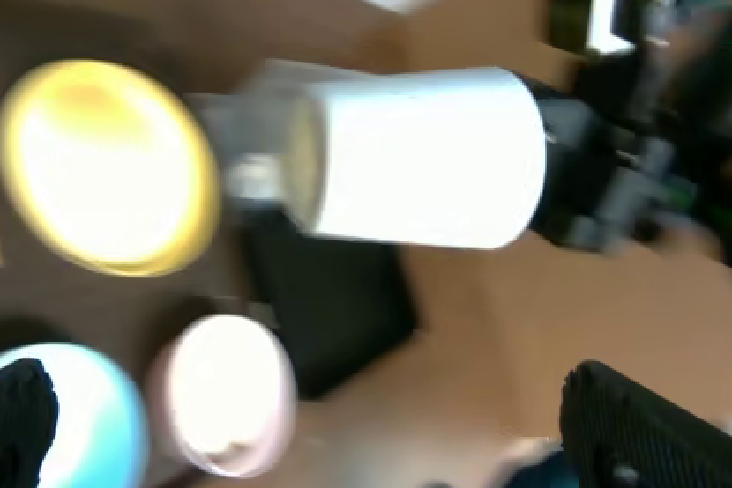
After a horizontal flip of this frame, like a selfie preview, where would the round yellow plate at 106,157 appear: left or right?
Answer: right
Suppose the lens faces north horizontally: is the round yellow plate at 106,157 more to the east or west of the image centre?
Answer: west
